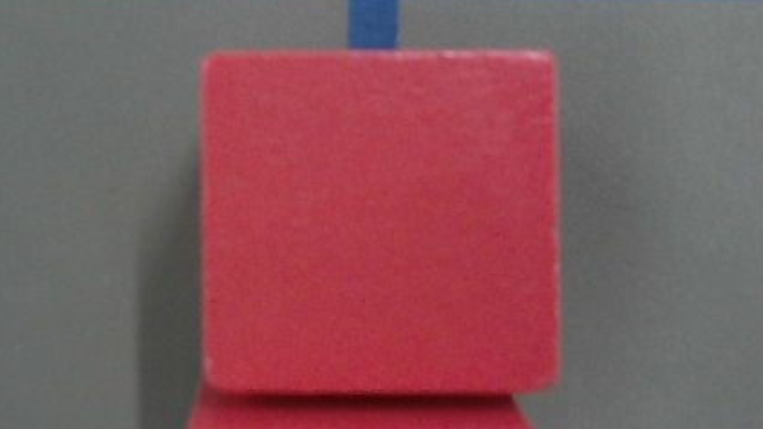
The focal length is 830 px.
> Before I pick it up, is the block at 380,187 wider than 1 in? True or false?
true
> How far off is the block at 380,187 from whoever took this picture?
approx. 4.8 in
